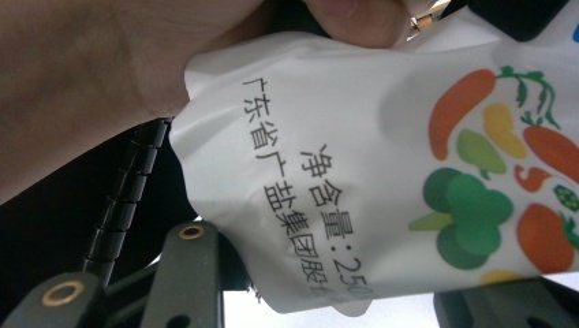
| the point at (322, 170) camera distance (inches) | 2.6 |
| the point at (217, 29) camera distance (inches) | 3.3 |
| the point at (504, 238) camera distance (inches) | 2.2 |
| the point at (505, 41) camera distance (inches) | 2.6 |
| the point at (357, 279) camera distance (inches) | 2.6 |
